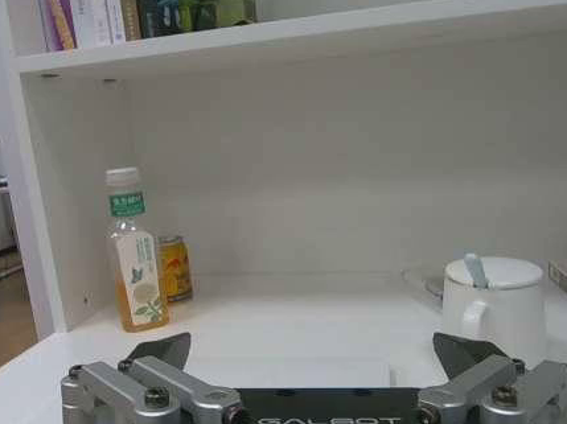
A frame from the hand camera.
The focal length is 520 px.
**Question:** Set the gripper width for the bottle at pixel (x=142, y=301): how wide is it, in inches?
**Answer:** 2.2 inches

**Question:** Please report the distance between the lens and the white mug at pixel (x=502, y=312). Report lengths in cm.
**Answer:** 44.0 centimetres

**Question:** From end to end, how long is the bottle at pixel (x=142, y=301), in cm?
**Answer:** 20.0 centimetres

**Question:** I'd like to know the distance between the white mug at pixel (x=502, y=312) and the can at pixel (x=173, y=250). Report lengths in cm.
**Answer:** 44.4 centimetres

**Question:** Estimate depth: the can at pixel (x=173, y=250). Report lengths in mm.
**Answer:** 723 millimetres

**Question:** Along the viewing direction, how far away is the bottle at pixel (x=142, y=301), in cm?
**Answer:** 64.4 centimetres

